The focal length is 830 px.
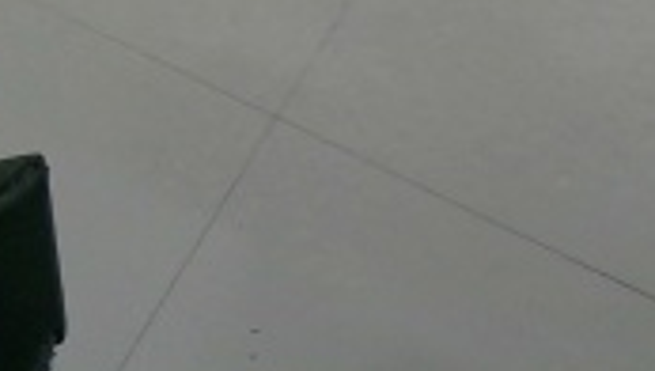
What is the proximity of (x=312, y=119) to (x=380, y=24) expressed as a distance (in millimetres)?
30

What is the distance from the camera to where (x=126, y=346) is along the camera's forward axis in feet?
0.626

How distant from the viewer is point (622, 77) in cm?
19.2

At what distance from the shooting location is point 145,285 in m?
0.195

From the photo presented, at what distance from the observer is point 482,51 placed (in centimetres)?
20.0

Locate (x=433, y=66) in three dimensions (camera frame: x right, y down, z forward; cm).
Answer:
(2.6, -2.9, 20.0)

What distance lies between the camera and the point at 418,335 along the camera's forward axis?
0.181m

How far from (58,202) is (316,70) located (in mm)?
70

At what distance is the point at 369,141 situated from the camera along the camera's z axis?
19.7 cm

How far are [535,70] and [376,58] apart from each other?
0.128 feet

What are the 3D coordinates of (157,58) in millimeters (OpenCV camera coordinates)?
(-43, -33, 214)

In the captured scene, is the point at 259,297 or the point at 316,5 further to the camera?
the point at 316,5

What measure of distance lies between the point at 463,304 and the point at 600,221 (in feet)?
0.118

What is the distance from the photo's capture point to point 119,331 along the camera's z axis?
0.630 ft

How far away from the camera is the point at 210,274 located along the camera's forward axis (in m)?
0.193

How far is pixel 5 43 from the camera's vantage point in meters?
0.223

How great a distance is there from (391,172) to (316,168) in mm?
18

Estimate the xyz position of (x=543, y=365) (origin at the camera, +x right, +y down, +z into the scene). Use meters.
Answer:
(0.046, 0.038, 0.174)

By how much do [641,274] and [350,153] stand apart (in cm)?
7.2

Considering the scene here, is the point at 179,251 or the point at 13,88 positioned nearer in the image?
the point at 179,251

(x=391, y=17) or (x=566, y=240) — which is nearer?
(x=566, y=240)
